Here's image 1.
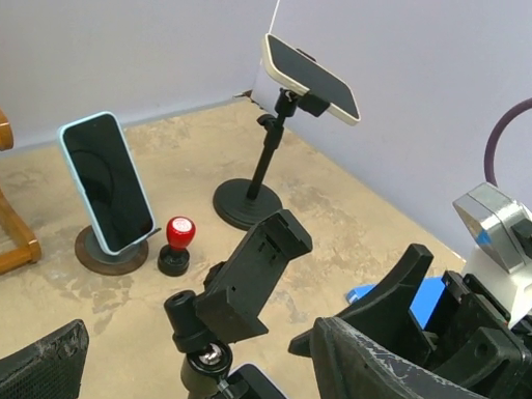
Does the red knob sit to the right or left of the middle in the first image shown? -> left
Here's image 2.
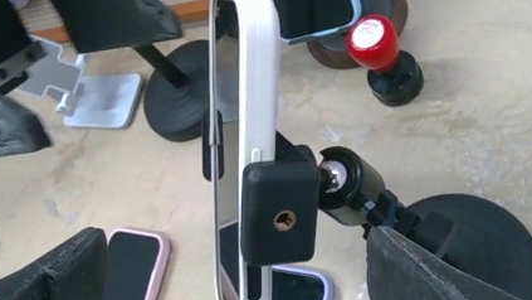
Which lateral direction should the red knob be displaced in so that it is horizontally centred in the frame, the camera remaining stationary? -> left
